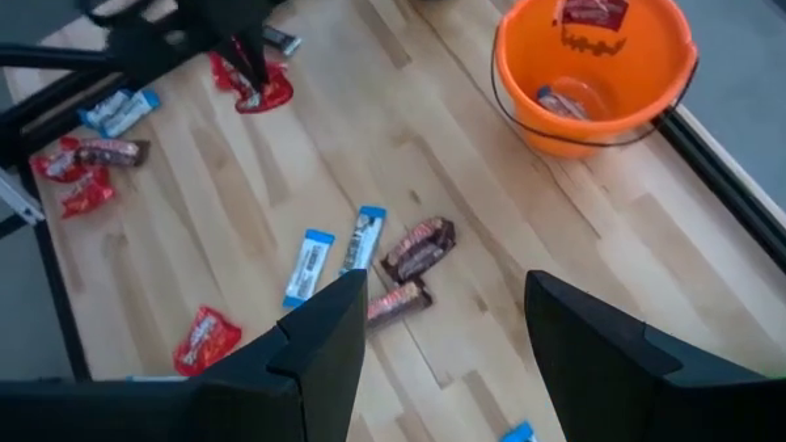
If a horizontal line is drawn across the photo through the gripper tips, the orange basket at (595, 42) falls above it.
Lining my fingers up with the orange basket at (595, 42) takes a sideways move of 183 mm to the right.
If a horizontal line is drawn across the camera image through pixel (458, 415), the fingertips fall above it.
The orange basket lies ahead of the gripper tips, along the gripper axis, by 402 mm.
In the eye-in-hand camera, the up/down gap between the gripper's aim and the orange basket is 76 mm up.
